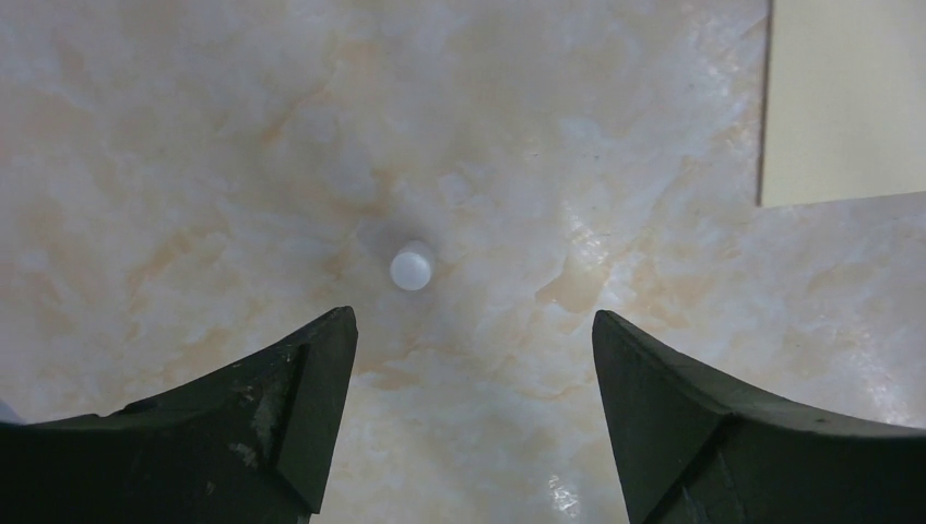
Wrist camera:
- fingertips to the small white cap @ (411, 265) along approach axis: 7 centimeters
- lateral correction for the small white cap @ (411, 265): 3 centimeters left
